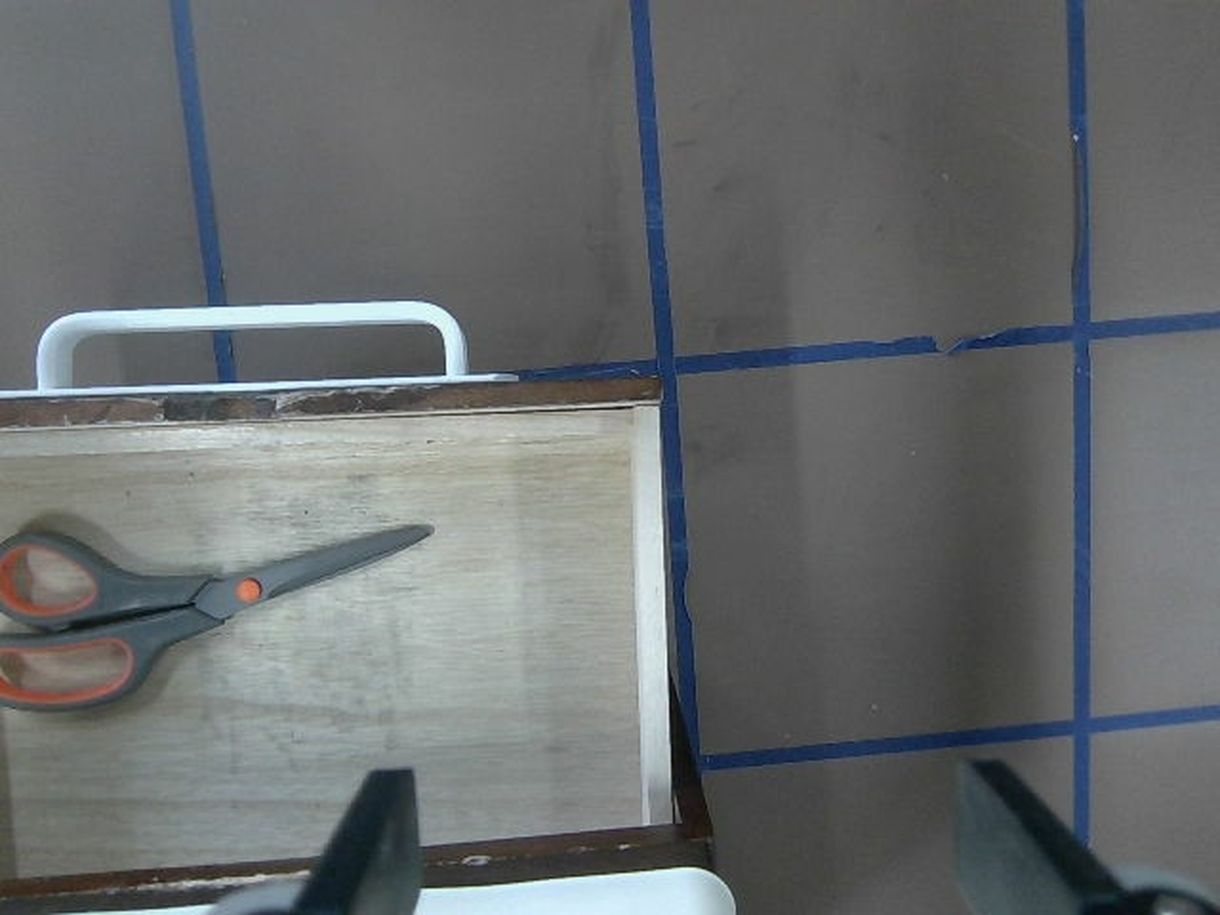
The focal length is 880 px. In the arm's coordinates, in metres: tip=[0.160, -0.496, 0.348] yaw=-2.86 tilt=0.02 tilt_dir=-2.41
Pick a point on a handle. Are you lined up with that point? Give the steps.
Handle: at (79, 668)
Where the gripper would land: (634, 557)
Error right in the image ≈ -0.238 m
Error up in the image ≈ -0.045 m
Image right, in the arm's axes = (cos(yaw), sin(yaw)) = (cos(-2.86), sin(-2.86)) = (-0.961, -0.278)
Image up, in the arm's axes = (-sin(yaw), cos(yaw)) = (0.278, -0.961)
Move = error right * image right + error up * image up = -0.238 * (-0.961, -0.278) + (-0.045) * (0.278, -0.961) = (0.216, 0.109) m
Target = tip + move = (0.160, -0.496) + (0.216, 0.109) = (0.376, -0.387) m
Distance to move = sqrt(0.216^2 + 0.109^2) = 0.242 m
Lined up (within 0.02 m)? 0.242 >= 0.02, so no
